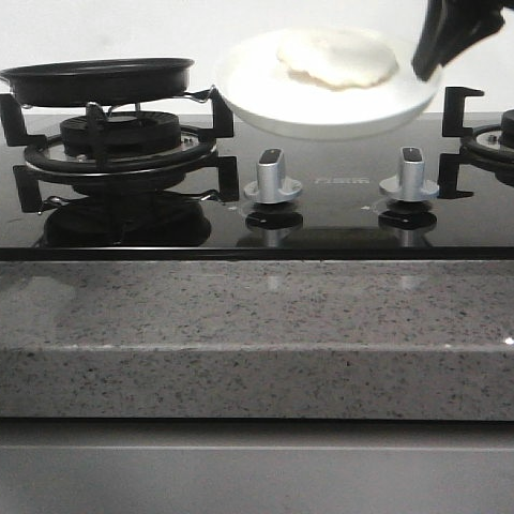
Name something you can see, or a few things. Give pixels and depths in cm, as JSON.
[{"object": "black frying pan", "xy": [123, 81], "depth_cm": 42.9}]
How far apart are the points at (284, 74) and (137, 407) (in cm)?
30.7
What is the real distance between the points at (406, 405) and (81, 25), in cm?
75.2
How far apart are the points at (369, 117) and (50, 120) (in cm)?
63.0
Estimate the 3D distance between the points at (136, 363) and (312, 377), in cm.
7.9
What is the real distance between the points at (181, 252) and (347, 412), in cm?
13.9
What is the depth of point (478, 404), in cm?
24.1
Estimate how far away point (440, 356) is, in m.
0.231
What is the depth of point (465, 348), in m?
0.230
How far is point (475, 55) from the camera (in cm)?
75.1
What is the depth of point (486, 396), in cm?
23.9
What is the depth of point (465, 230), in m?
0.474
